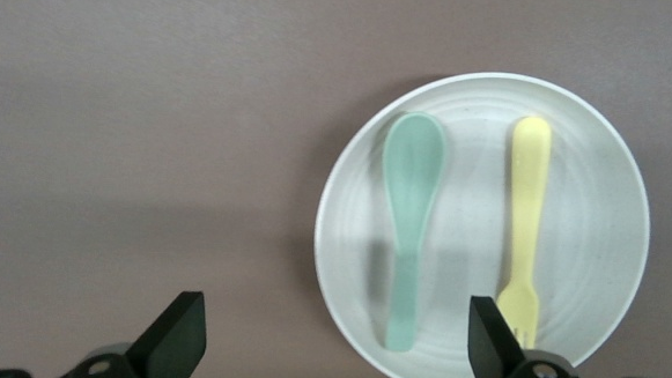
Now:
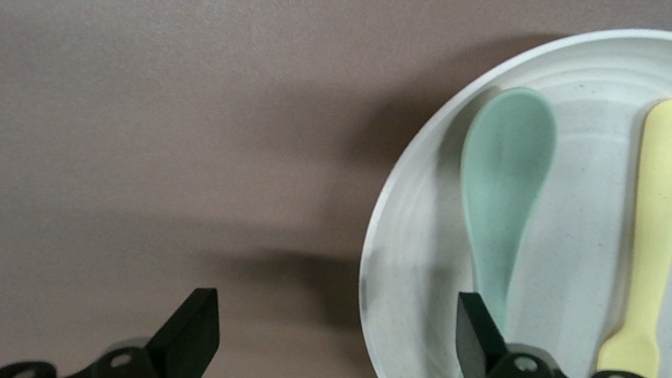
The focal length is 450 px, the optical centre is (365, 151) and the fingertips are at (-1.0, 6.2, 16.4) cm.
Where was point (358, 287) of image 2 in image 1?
[314, 256]
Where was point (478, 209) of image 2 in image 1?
[397, 198]
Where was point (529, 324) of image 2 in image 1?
[444, 280]
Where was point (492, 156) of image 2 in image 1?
[403, 160]
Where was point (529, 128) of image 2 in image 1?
[427, 141]
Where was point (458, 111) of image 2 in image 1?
[379, 128]
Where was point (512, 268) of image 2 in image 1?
[425, 239]
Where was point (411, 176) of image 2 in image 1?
[350, 173]
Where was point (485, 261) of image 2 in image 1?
[405, 235]
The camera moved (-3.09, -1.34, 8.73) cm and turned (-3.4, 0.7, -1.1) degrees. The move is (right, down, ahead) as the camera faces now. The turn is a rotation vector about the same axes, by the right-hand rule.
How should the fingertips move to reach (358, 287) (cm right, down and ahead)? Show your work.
In image 1: (314, 256)
Lens distortion: small
Corrected for the turn = (314, 256) rotated by (3.4, -0.7, 1.1) degrees = (307, 227)
Disparity in y = 227 - 287 = -60 px
Pixels from centre = 227 - 151 = 76 px
Depth = (focal length · move down - pixels from centre · move ahead) / disparity = (450 · (-1.34) - 76 · 8.73) / (-60) = (-603 - 663.48) / (-60) = -1266.48 / (-60) = 21.1 cm
Right of the camera = (x - centre x) · depth / focal length = (358 - 365) · 21.1 / 450 = -0.3 cm
Down from the camera = (y - centre y) · depth / focal length = (287 - 151) · 21.1 / 450 = 6.4 cm
From the fingertips = (right, down, depth) - fingertips = (-0.3, 6.4, 21.1) - (-1.0, 6.2, 16.4) = (0.7, 0.2, 4.7) cm
Between the fingers? no
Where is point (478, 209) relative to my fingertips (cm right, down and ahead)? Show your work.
In image 1: (397, 198)
Lens distortion: small
Corrected for the turn = (397, 198) rotated by (3.4, -0.7, 1.1) degrees = (391, 172)
Disparity in x = 391 - 478 = -87 px
Pixels from centre = 391 - 365 = 26 px
Depth = (focal length · move right - pixels from centre · move ahead) / disparity = (450 · (-3.09) - 26 · 8.73) / (-87) = (-1390.5 - 226.98) / (-87) = -1617.48 / (-87) = 18.6 cm
Right of the camera = (x - centre x) · depth / focal length = (478 - 365) · 18.6 / 450 = 4.7 cm
Down from the camera = (y - centre y) · depth / focal length = (209 - 151) · 18.6 / 450 = 2.4 cm
From the fingertips = (right, down, depth) - fingertips = (4.7, 2.4, 18.6) - (-1.0, 6.2, 16.4) = (5.7, -3.8, 2.2) cm
Between the fingers? no
